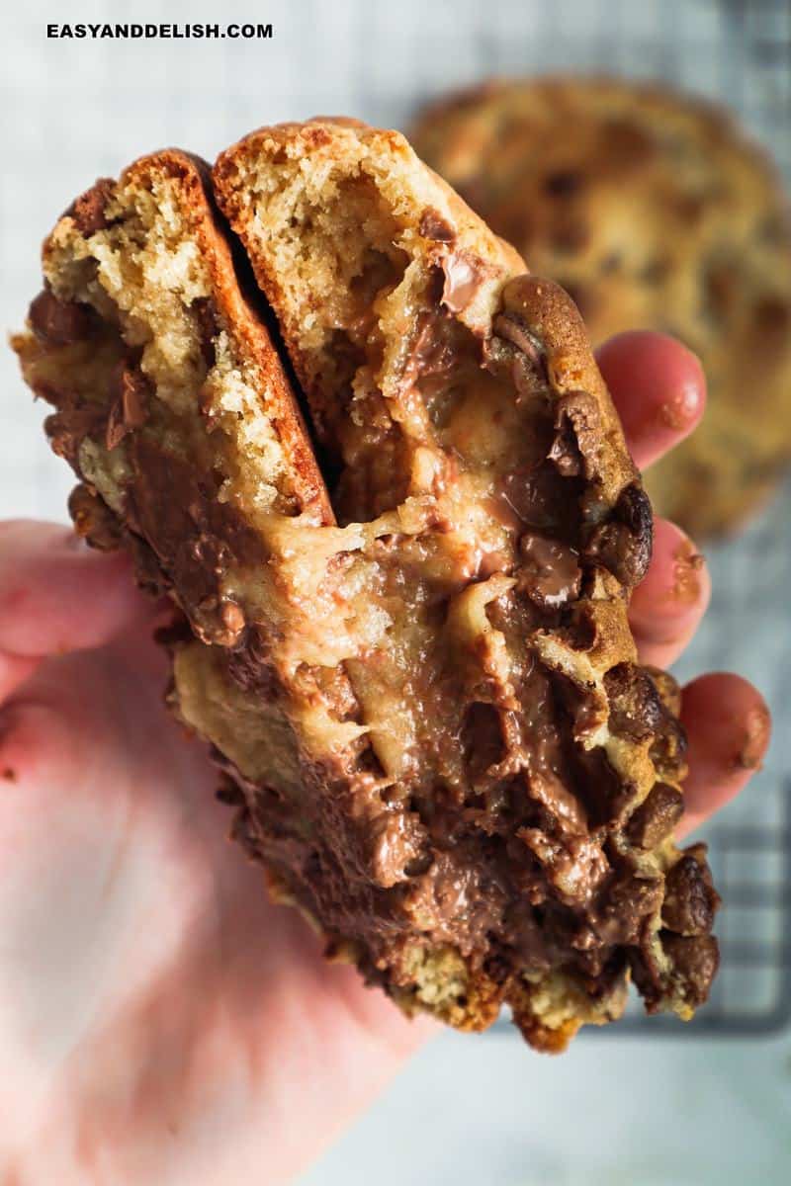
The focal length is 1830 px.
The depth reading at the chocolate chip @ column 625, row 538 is 19.4 centimeters.
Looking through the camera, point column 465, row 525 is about 19.5 centimeters away.
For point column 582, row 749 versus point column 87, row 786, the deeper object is point column 87, row 786.
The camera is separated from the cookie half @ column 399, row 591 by 19.9 centimeters.
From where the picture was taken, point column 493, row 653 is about 19.3 centimeters away.
